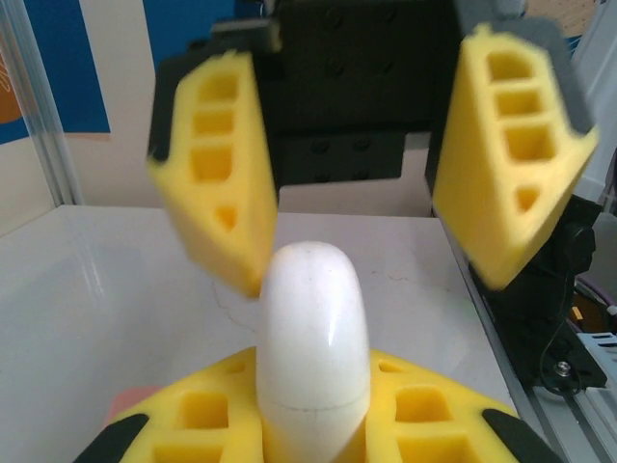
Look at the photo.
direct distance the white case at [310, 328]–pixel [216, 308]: 39.3 centimetres
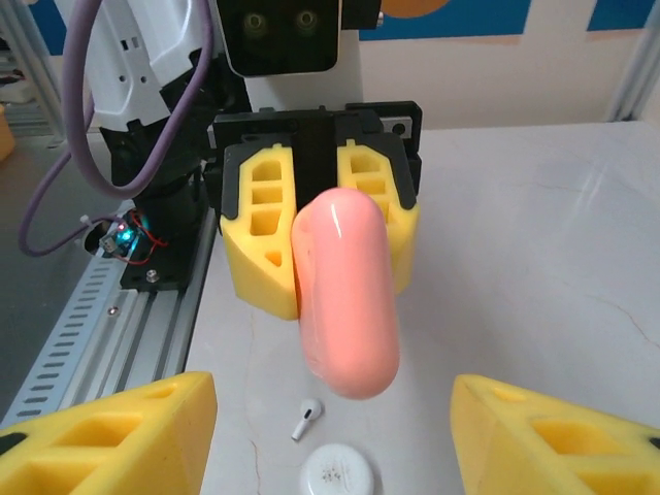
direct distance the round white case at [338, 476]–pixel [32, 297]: 35.6 centimetres
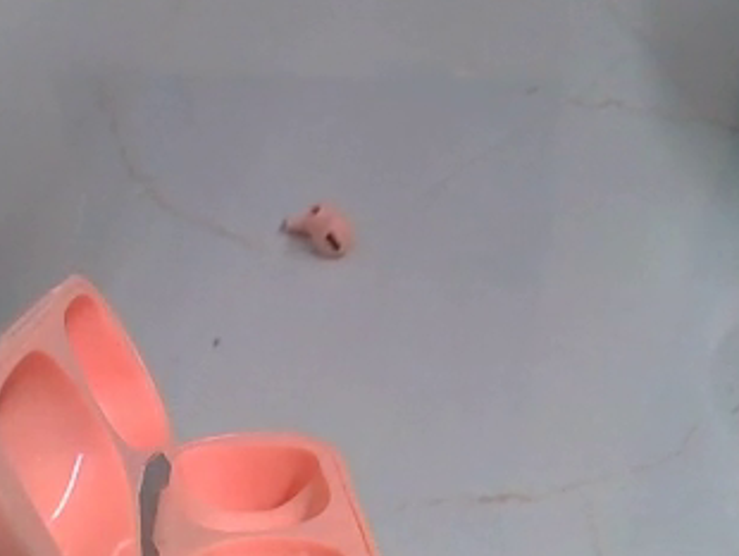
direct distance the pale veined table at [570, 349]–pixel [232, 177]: 17.3 centimetres
